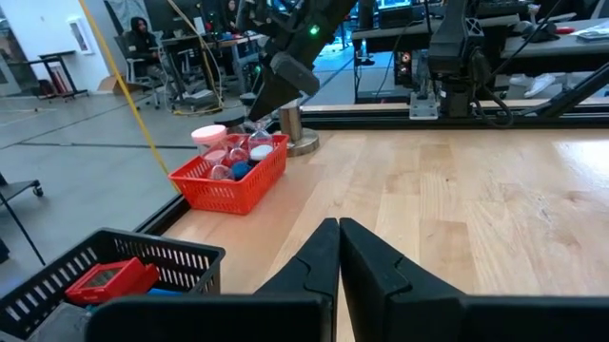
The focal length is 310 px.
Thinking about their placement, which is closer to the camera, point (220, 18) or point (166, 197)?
point (166, 197)

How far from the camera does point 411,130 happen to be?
1.871 ft

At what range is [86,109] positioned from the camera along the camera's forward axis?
4.896 meters

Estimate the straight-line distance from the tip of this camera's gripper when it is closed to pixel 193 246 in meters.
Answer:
0.193

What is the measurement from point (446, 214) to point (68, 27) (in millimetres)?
6514

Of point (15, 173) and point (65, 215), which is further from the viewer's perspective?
point (15, 173)

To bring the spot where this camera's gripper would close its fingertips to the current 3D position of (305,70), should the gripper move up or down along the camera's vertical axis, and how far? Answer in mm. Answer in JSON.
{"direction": "up", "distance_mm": 132}

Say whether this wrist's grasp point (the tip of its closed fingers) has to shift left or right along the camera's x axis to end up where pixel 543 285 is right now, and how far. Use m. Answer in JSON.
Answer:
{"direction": "right", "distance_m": 0.183}

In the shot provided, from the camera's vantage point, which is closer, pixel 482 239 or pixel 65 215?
pixel 482 239

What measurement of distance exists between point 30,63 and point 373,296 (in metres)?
6.976

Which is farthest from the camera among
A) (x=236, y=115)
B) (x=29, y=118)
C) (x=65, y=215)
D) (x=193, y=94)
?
(x=29, y=118)

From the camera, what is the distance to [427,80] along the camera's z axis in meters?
0.681

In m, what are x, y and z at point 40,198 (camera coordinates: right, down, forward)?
(-2.035, 0.179, 2.329)

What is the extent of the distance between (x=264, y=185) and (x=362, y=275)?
1.167 feet

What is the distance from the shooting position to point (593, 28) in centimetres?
82.4

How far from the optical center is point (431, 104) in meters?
0.621

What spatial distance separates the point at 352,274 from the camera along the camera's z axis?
0.083 meters

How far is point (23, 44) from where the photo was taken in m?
4.969

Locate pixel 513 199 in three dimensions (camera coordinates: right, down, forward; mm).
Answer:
(239, 28, 354)

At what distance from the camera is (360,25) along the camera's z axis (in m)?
0.968

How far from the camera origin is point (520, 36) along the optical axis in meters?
0.813

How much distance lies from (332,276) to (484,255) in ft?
0.912

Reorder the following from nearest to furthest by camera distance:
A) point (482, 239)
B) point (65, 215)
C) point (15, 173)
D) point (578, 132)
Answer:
point (482, 239) < point (578, 132) < point (65, 215) < point (15, 173)

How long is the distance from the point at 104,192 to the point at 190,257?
2462mm

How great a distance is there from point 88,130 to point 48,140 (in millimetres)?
438

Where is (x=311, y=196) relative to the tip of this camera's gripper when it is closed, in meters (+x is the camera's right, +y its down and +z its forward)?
(-0.004, 0.010, 0.305)

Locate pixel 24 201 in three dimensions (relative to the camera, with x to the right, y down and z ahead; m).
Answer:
(-2.141, 0.207, 2.312)
